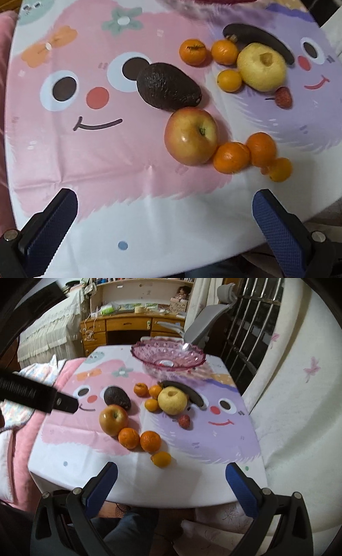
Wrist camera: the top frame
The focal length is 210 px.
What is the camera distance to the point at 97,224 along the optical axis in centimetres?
24.0

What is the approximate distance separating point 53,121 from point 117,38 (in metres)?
0.163

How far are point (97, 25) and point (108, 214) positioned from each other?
298mm

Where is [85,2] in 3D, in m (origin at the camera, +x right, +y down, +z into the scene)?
(-0.164, -0.263, 0.317)

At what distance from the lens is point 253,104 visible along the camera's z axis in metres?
0.289

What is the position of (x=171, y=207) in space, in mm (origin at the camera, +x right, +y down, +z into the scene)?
(2, 85, 252)

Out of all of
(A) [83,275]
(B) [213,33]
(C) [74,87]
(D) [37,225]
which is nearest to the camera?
(D) [37,225]

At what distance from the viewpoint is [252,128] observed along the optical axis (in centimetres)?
28.1

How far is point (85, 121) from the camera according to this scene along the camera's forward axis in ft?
0.877

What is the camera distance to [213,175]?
264mm

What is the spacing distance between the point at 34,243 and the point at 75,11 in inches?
15.63

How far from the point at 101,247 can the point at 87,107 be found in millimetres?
190

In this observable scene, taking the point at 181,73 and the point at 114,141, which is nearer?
the point at 181,73

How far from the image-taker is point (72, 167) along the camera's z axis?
25.3 centimetres

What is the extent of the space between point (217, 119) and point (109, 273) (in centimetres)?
25.4

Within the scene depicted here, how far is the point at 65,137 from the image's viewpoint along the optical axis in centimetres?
26.1

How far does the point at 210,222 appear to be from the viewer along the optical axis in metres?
0.250

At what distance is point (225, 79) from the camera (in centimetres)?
26.8

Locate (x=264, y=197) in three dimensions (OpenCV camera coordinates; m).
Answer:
(0.049, 0.031, 0.099)

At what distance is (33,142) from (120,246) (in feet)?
0.621

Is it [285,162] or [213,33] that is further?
[213,33]

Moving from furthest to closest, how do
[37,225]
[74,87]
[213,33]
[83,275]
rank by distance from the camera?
[213,33], [74,87], [83,275], [37,225]

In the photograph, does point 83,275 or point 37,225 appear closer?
point 37,225
